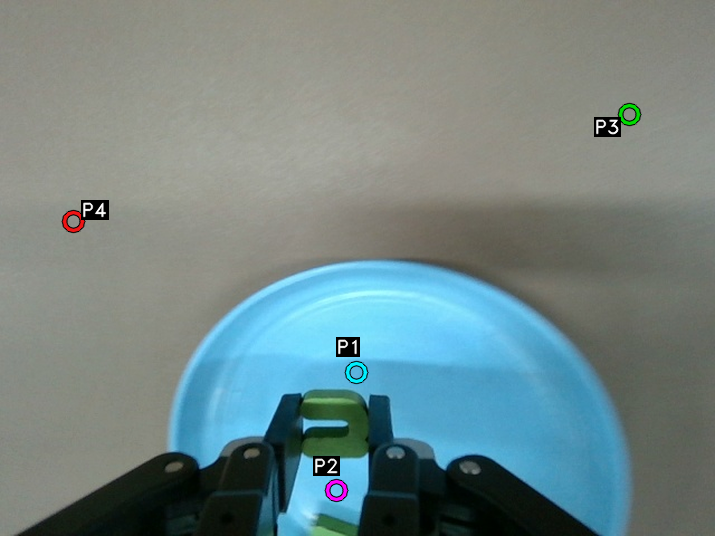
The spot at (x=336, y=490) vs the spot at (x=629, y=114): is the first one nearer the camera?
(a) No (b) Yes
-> (a) No
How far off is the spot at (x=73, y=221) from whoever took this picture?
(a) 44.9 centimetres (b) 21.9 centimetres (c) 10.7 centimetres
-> (b) 21.9 centimetres
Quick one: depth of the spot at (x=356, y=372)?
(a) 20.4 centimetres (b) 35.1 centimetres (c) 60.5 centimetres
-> (a) 20.4 centimetres
